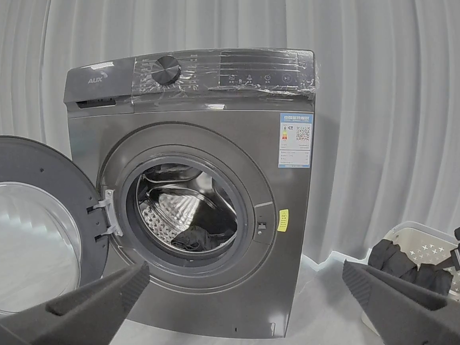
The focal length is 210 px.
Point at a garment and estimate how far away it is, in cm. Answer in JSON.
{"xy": [386, 258], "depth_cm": 47.5}
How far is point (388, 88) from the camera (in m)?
0.716
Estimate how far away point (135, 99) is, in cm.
39.7
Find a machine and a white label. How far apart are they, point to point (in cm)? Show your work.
Machine: at (206, 167), depth ≈ 42.9 cm
White label: at (296, 127), depth ≈ 39.7 cm
Difference across the image ≈ 19.9 cm
Depth difference = 42.9 - 39.7 = 3.2 cm
Straight-line distance = sqrt(difference across the image^2 + depth difference^2) = sqrt(19.9^2 + 3.2^2) = 20.2 cm
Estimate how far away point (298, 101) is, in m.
0.385
